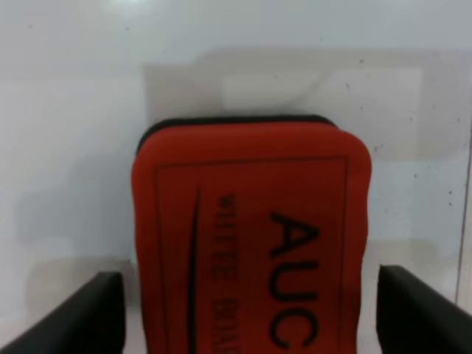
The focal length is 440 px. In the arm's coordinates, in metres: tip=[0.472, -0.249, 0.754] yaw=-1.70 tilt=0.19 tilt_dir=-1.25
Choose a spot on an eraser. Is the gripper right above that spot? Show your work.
Eraser: pixel (251, 236)
Where the gripper would land: (251, 294)
Offset right in the picture ~ 0.000 m
Offset up in the picture ~ 0.017 m
Picture right, in the arm's axes = (cos(yaw), sin(yaw)) = (cos(-1.70), sin(-1.70)) = (-0.129, -0.992)
Picture up, in the arm's axes = (-sin(yaw), cos(yaw)) = (0.992, -0.129)
Move = offset right * picture right + offset up * picture up = 0.000 * (-0.129, -0.992) + 0.017 * (0.992, -0.129) = (0.017, -0.002) m
Target = tip + move = (0.472, -0.249) + (0.017, -0.002) = (0.489, -0.251) m
Distance to move = sqrt(0.017**2 + (-0.002)**2) = 0.017 m
Lined up (within 0.02 m)? 0.017 < 0.02, so yes
